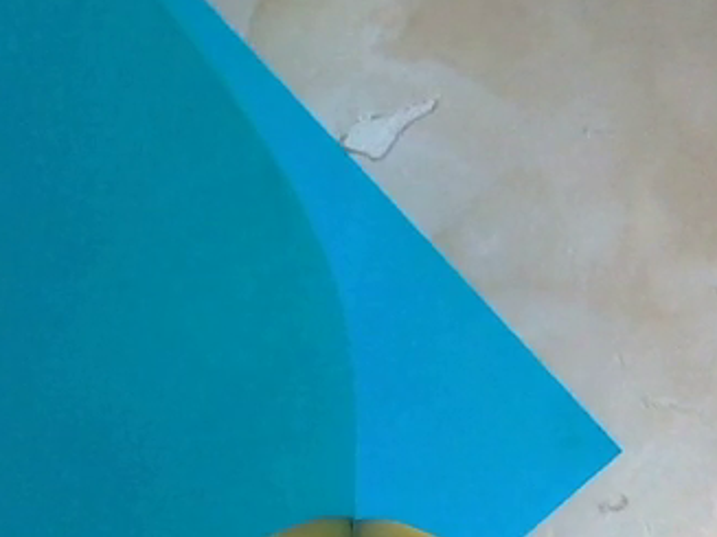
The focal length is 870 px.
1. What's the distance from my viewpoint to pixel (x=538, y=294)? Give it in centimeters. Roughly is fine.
I'd say 14 cm.
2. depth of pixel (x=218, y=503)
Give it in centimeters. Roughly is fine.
Roughly 14 cm.
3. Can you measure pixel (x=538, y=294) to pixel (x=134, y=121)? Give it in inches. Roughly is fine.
My estimate is 3 in.
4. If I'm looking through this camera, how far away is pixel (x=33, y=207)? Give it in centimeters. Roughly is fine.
Its depth is about 14 cm.
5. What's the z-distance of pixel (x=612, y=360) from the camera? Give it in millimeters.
Somewhere near 138 mm.
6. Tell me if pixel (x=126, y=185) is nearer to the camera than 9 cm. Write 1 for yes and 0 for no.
0
